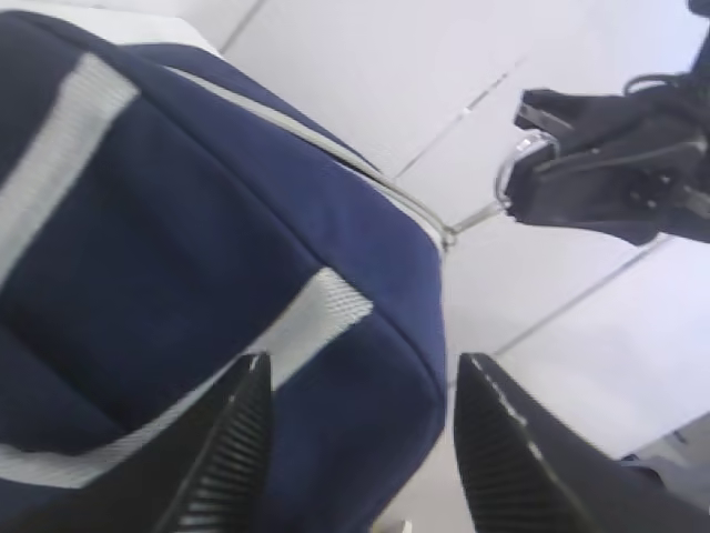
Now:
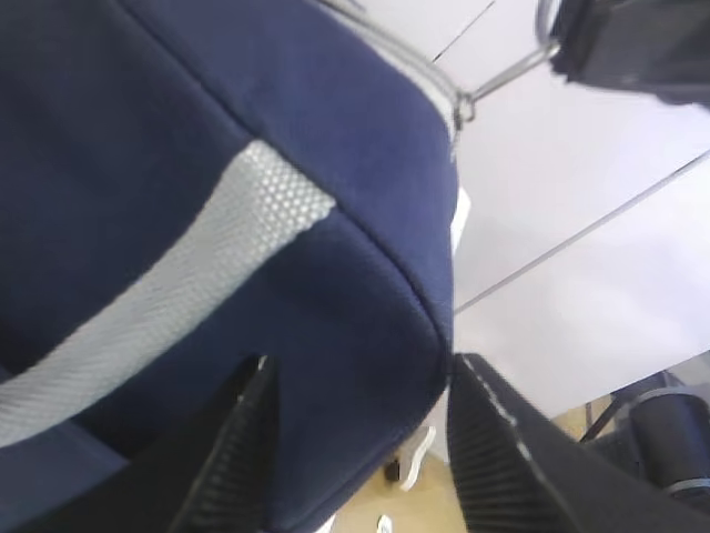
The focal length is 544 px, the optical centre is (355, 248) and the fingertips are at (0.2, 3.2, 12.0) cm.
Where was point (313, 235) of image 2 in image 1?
[359, 327]
